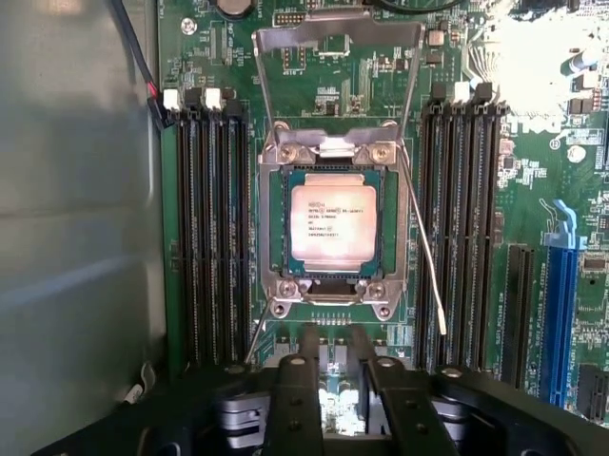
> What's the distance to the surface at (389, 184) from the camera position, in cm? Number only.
19.1
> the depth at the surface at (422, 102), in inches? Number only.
7.4
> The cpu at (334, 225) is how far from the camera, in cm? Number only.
19.0
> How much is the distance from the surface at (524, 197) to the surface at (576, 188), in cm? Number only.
2.6
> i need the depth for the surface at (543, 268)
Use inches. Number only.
7.7
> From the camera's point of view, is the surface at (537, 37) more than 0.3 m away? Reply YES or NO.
NO
